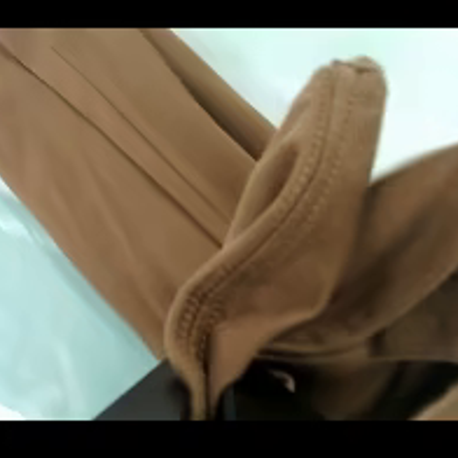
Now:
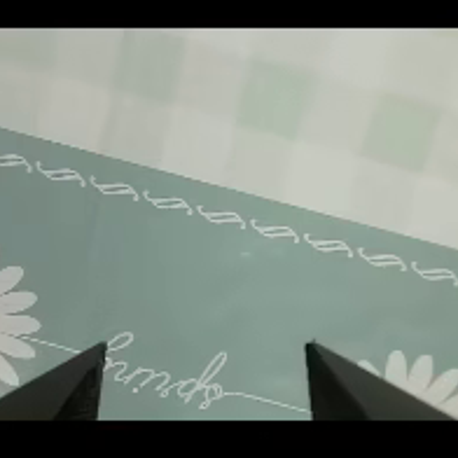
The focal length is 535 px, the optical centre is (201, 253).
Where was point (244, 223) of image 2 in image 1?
out of view
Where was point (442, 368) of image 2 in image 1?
out of view
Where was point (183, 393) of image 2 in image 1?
out of view
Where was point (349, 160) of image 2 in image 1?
out of view
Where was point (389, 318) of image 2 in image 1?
out of view
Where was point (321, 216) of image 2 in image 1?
out of view
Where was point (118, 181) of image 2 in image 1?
out of view
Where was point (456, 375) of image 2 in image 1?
out of view
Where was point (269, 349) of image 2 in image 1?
out of view
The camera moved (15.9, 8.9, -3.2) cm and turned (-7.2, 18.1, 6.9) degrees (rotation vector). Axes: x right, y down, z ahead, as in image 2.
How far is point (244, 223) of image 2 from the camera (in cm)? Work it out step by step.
Same point in image 1: out of view, so can't triangulate
Depth by eye ≈ 35.8 cm
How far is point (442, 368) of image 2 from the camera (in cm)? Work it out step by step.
Same point in image 1: out of view, so can't triangulate
Depth by eye ≈ 36.9 cm
